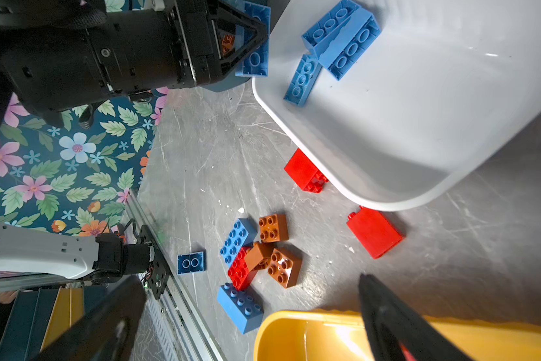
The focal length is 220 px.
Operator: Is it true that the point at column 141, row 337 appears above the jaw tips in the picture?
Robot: No.
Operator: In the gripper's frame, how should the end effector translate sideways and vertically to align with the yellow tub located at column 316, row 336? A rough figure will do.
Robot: 73mm right; 175mm down.
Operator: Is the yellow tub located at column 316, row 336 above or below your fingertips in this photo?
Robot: Below.
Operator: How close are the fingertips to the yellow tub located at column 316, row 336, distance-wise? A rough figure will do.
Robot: 202mm.
